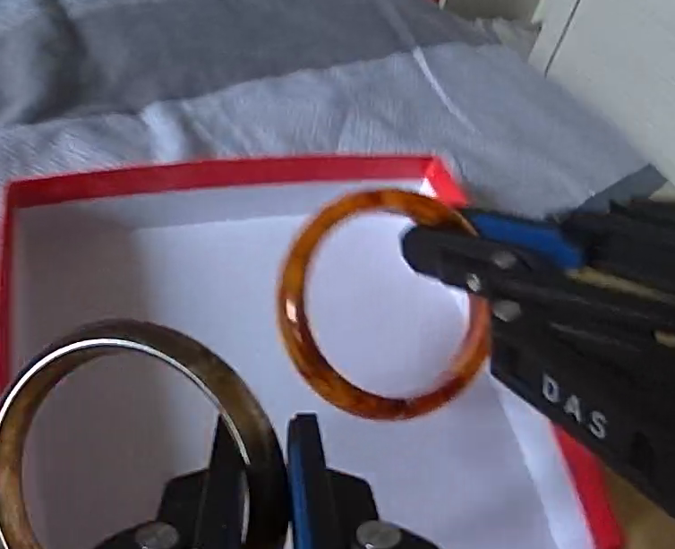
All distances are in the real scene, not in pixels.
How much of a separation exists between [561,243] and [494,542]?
0.403 feet

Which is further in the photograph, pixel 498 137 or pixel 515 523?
pixel 498 137

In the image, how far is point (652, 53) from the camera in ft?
2.911

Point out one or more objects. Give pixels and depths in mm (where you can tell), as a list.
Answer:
- box (5, 266): 181 mm
- brown bangle (62, 391)

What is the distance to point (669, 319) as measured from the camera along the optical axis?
0.369ft

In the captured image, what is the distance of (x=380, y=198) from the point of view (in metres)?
0.174

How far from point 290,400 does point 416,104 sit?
0.239 metres

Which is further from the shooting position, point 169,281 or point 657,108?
point 657,108

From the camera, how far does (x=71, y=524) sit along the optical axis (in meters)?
0.158

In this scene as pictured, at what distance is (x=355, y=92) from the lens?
35.6 centimetres

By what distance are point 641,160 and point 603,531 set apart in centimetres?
34.6

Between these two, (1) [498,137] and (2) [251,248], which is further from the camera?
(1) [498,137]

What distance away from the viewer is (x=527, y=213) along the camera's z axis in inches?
12.69

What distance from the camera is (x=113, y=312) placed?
21.5cm

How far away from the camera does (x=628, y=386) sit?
9.8cm

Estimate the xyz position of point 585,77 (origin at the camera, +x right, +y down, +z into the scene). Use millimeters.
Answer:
(534, -413, 1033)

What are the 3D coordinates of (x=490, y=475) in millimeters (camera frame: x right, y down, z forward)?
(67, 84, 217)

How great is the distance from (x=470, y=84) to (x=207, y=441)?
33.9cm
